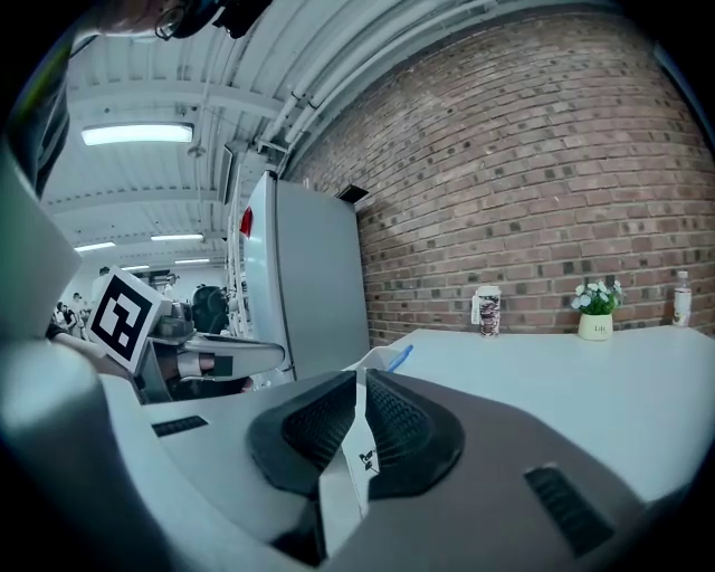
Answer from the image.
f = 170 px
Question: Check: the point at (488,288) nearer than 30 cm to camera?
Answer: No

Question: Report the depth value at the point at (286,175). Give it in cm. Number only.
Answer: 185.9

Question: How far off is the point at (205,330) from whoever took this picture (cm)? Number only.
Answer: 97.1

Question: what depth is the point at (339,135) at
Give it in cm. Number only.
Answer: 111.4

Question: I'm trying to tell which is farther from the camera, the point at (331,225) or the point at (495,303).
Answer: point at (331,225)

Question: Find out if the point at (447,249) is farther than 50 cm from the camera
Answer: Yes

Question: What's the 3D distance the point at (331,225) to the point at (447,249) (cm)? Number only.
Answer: 57.6

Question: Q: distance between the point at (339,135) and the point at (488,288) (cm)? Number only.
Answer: 153.4

